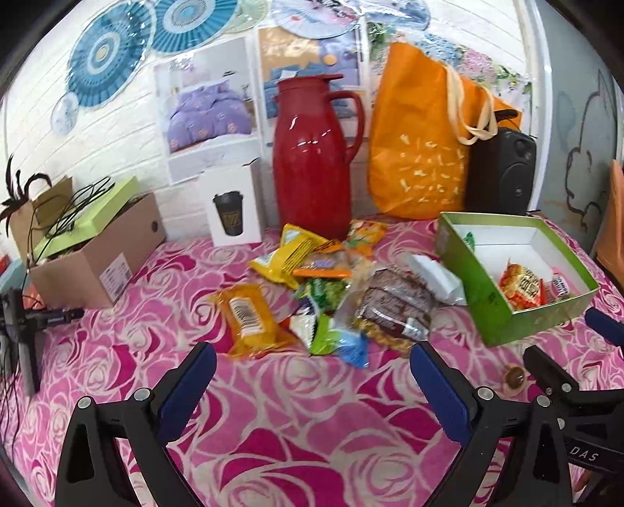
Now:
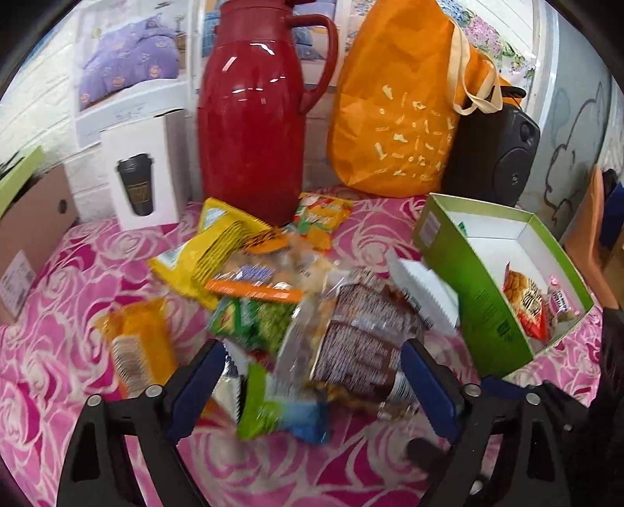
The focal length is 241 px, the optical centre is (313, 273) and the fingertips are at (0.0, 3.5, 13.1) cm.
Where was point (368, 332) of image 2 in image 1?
[390, 293]
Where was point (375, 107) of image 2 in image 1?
[397, 152]
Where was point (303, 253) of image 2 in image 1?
[353, 255]
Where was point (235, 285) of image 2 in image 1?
[311, 271]
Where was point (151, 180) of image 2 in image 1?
[242, 210]
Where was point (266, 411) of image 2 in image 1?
[329, 337]
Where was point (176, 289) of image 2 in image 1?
[269, 279]
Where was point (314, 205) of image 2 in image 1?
[361, 228]
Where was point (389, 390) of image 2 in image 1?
[403, 326]
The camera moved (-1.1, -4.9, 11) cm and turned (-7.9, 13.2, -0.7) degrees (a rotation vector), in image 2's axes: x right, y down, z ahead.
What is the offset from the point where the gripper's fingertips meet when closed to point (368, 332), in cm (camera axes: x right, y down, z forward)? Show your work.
Match in image 1: (390, 293)
Lens distortion: small
Corrected for the turn = (390, 293) rotated by (7.9, -13.2, 0.7) degrees = (332, 260)
Shift in y = 260 - 332 = -72 px
Pixels from centre = 260 - 273 = -13 px
Depth = (focal length · move down - pixels from centre · move ahead) / shift = (241 · (-4.9) - (-13) · 11) / (-72) = (-1180.9 - (-143)) / (-72) = -1037.9 / (-72) = 14.4 cm
Right of the camera = (x - centre x) · depth / focal length = (368 - 313) · 14.4 / 241 = 3.3 cm
Down from the camera = (y - centre y) · depth / focal length = (332 - 273) · 14.4 / 241 = 3.5 cm
Offset = (right, down, depth) - fingertips = (3.3, 3.5, 14.4) - (0.0, 3.5, 13.1) = (3.3, 0.0, 1.3) cm
Between the fingers? maybe
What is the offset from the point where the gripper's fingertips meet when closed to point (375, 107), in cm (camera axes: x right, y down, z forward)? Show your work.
Match in image 1: (397, 152)
Lens distortion: too large to triangulate
Depth by eye ≈ 23.2 cm
Right of the camera ≈ 7.5 cm
Down from the camera ≈ -20.1 cm
Offset = (right, down, depth) - fingertips = (7.5, -20.1, 23.2) - (0.0, 3.5, 13.1) = (7.5, -23.6, 10.1) cm
Between the fingers? no
